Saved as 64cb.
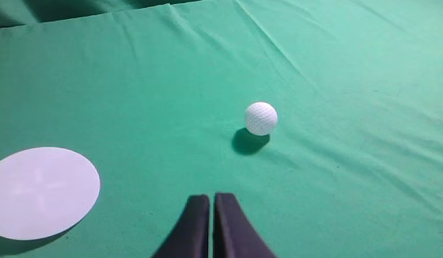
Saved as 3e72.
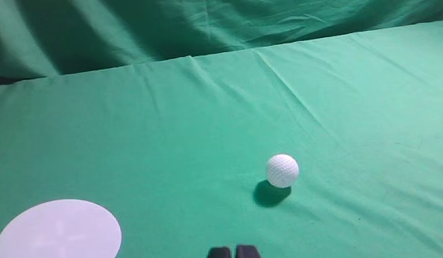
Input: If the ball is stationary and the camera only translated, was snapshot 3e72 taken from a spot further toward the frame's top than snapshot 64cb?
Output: Yes.
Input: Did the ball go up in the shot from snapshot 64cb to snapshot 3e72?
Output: No.
